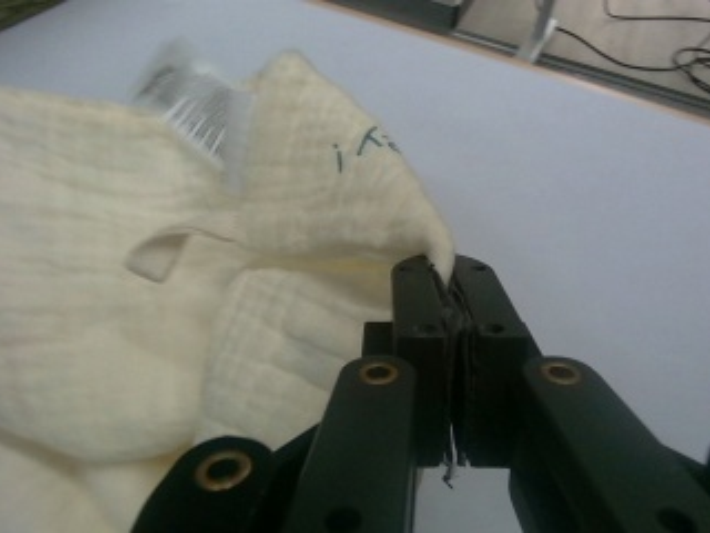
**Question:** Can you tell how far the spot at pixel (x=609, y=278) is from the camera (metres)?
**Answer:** Approximately 0.223 m.

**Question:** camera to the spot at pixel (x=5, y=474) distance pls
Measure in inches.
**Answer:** Depth: 6.7 in.

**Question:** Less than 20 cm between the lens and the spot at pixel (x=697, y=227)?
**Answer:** No

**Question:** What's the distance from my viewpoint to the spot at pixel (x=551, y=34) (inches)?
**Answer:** The spot at pixel (x=551, y=34) sits about 60.7 in away.

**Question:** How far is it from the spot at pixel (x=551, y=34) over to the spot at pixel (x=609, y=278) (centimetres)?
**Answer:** approx 162.0 cm

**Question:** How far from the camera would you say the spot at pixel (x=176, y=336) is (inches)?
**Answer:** About 7.6 in.

